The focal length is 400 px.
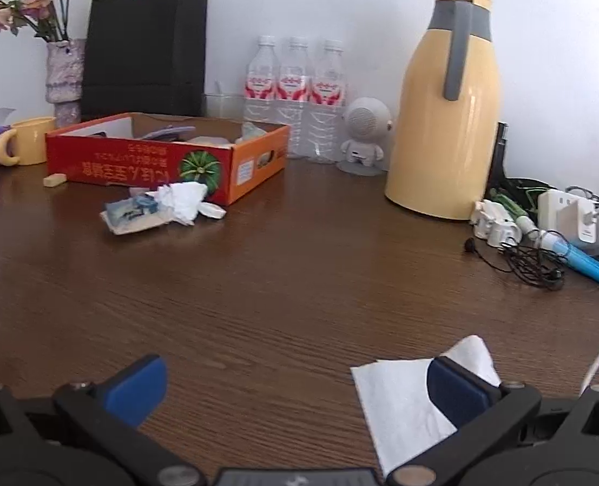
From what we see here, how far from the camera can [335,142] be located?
718mm

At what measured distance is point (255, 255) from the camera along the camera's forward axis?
0.37 metres

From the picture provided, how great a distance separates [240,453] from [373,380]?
95mm

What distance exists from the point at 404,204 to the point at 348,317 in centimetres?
28.4

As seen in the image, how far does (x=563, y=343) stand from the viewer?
282mm

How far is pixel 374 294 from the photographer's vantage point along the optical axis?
12.93 inches

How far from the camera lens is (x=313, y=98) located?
684 millimetres

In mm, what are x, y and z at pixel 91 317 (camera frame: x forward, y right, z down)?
(261, -151, 52)

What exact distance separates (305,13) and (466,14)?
1.259 ft

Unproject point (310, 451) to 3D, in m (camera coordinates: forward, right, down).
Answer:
(0.183, 0.006, 0.105)

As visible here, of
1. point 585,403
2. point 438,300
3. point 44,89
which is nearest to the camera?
point 585,403

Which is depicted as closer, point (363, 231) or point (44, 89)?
point (363, 231)

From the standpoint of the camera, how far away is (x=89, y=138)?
0.49m

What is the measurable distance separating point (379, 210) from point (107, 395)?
475mm

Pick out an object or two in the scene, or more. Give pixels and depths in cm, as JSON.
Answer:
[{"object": "flat white napkin", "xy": [396, 407], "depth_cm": 21.2}, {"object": "power strip", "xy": [593, 226], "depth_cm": 40.9}]

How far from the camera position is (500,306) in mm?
328

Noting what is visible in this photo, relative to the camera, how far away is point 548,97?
1.966 feet
